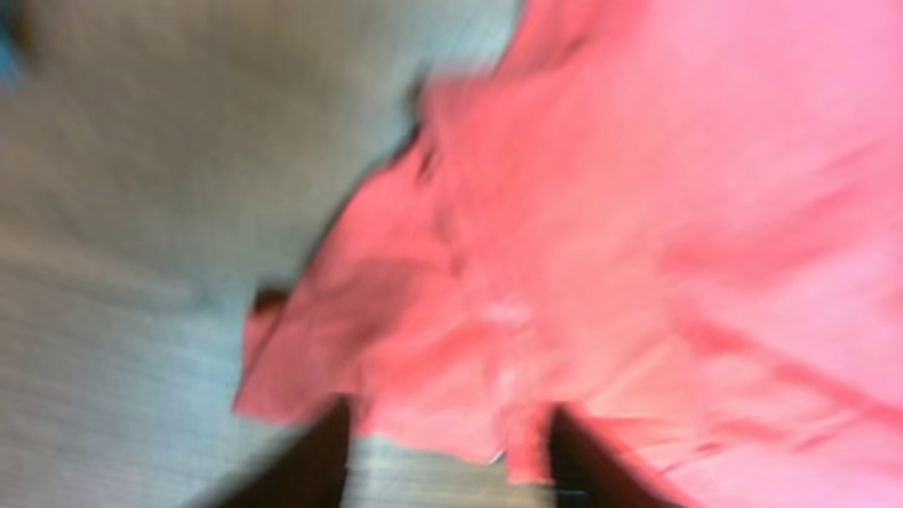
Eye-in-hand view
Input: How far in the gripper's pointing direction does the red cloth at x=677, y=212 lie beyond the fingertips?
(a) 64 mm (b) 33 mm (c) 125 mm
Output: c
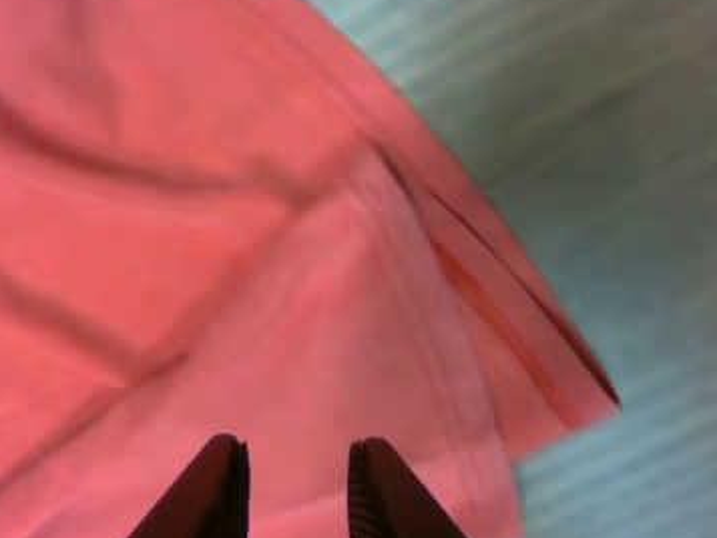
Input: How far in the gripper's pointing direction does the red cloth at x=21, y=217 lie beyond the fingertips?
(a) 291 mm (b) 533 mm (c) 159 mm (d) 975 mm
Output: c
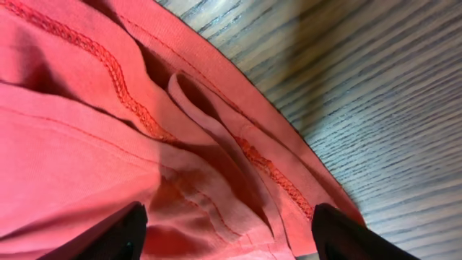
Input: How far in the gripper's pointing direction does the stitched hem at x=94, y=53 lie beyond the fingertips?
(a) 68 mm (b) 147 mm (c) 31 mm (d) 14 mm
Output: c
